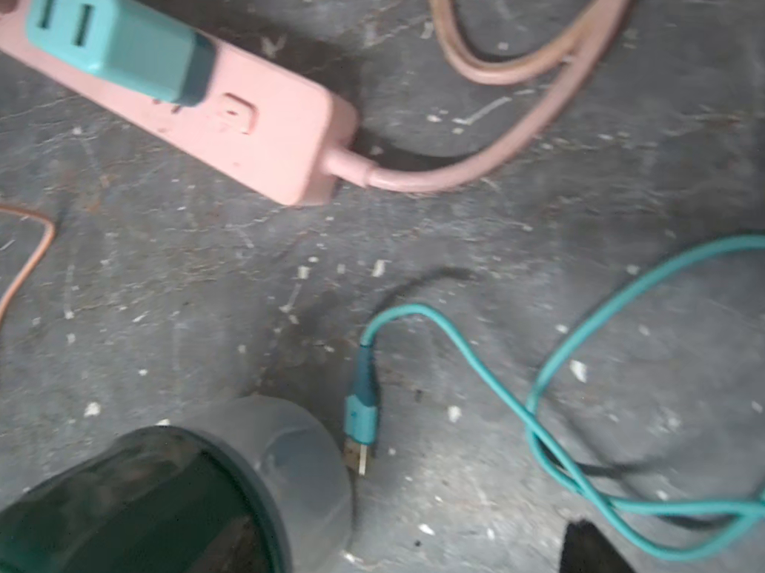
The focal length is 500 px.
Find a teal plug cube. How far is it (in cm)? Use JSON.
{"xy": [99, 30], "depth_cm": 15.8}
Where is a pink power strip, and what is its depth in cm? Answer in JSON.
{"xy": [273, 126], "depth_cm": 18.8}
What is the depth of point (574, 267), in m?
0.18
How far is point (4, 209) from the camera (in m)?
0.29
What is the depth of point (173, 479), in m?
0.15
